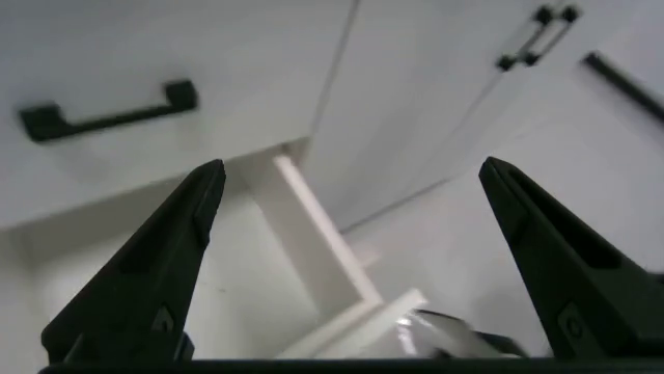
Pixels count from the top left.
Tell me the distance from the viewpoint to the spot at (210, 16). Reply in plain English. Answer: 22.8 centimetres or so.
Please tell me the depth of the spot at (242, 230) as seen from the camera. Reply in plain English. Answer: Looks like 49.5 centimetres.
Next: the spot at (336, 269) or the spot at (423, 266), which is closer to the camera? Reply in plain English. Answer: The spot at (336, 269) is closest.
distance from camera to the spot at (106, 24)? Reply in plain English. Answer: Roughly 19.5 centimetres.
Which of the spot at (328, 69) and the spot at (375, 165) is at the front, depth-wise? Reply in plain English. Answer: The spot at (328, 69) sits closer.
Give the 3D distance separating the spot at (375, 165) and the spot at (328, 69). Reply in plain English. Answer: 30.0 centimetres
